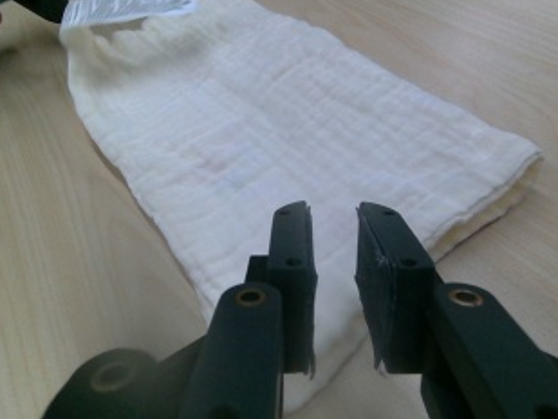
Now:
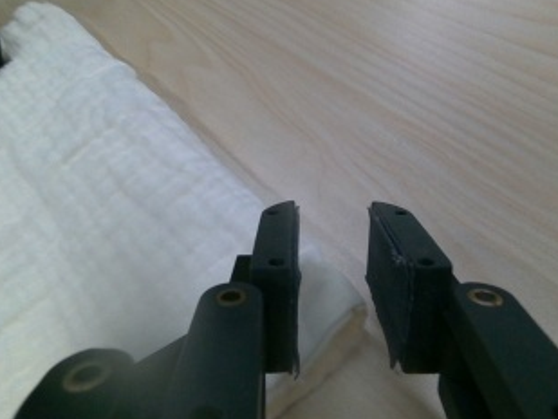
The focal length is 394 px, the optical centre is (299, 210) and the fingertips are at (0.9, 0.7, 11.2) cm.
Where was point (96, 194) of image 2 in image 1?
[307, 98]
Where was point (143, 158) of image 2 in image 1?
[344, 74]
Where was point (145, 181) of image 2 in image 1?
[349, 88]
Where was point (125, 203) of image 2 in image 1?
[334, 103]
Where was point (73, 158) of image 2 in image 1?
[281, 77]
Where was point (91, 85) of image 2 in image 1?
[283, 32]
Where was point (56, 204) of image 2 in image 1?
[273, 107]
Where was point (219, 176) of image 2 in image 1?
[408, 84]
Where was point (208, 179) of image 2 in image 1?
[402, 85]
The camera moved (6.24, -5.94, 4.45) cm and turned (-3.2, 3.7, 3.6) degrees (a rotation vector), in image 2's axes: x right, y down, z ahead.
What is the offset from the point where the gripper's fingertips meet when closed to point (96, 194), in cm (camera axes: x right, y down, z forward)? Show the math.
Same point in image 1: (307, 98)
Lens distortion: small
Corrected for the turn = (307, 98) rotated by (3.2, -3.7, -3.6) degrees = (274, 74)
Disparity in x = 274 - 96 = 178 px
Pixels from centre = 274 - 299 = -25 px
Depth = (focal length · move right - pixels from centre · move ahead) / disparity = (394 · 6.24 - (-25) · 4.45) / 178 = (2458.56 - (-111.25)) / 178 = 2569.81 / 178 = 14.4 cm
Right of the camera = (x - centre x) · depth / focal length = (96 - 299) · 14.4 / 394 = -7.4 cm
Down from the camera = (y - centre y) · depth / focal length = (194 - 210) · 14.4 / 394 = -0.6 cm
Offset = (right, down, depth) - fingertips = (-7.4, -0.6, 14.4) - (0.9, 0.7, 11.2) = (-8.3, -1.3, 3.2) cm
Between the fingers? no
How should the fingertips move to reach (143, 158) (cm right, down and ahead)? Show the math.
Same point in image 1: (344, 74)
Lens distortion: small
Corrected for the turn = (344, 74) rotated by (3.2, -3.7, -3.6) degrees = (310, 48)
Disparity in x = 310 - 143 = 167 px
Pixels from centre = 310 - 299 = 11 px
Depth = (focal length · move right - pixels from centre · move ahead) / disparity = (394 · 6.24 - 11 · 4.45) / 167 = (2458.56 - 48.95) / 167 = 2409.61 / 167 = 14.4 cm
Right of the camera = (x - centre x) · depth / focal length = (143 - 299) · 14.4 / 394 = -5.7 cm
Down from the camera = (y - centre y) · depth / focal length = (158 - 210) · 14.4 / 394 = -1.9 cm
Offset = (right, down, depth) - fingertips = (-5.7, -1.9, 14.4) - (0.9, 0.7, 11.2) = (-6.6, -2.6, 3.2) cm
Between the fingers? no
